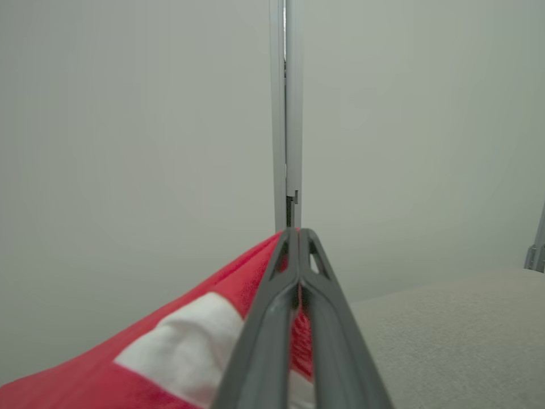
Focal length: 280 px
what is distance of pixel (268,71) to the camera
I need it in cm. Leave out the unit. 61.3
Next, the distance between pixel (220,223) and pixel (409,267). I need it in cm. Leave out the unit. 60.1
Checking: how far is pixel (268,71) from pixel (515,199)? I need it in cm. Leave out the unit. 94.1
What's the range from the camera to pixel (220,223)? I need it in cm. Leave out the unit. 66.3
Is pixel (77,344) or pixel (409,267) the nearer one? pixel (77,344)
